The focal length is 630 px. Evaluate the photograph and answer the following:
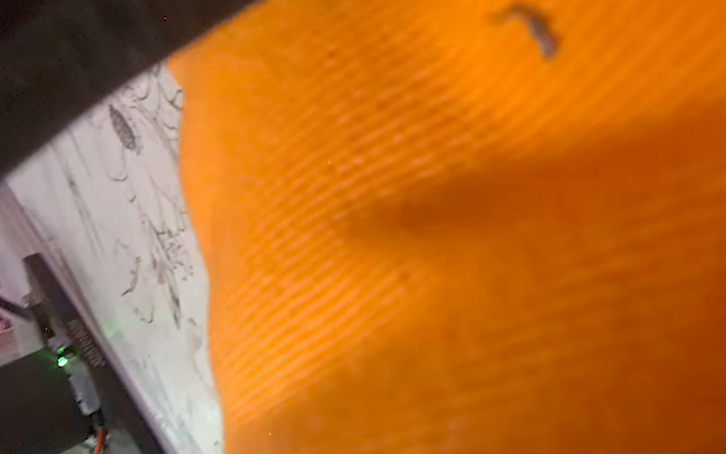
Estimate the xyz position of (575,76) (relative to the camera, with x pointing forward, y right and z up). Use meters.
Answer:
(0.045, 0.016, 0.011)

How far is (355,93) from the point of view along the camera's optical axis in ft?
0.188

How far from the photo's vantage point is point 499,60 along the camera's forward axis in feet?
0.161

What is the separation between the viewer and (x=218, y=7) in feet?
0.194

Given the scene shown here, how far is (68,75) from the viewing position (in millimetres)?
60

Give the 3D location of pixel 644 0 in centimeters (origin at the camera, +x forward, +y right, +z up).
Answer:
(4.1, 2.0, 1.5)

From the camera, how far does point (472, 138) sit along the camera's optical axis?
52 millimetres

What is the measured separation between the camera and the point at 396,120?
5.5cm

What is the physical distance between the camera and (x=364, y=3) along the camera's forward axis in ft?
0.189

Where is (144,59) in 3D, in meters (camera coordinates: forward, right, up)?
(0.061, -0.018, 0.014)

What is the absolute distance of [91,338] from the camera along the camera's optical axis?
1.484 ft

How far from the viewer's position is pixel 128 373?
40.6 centimetres
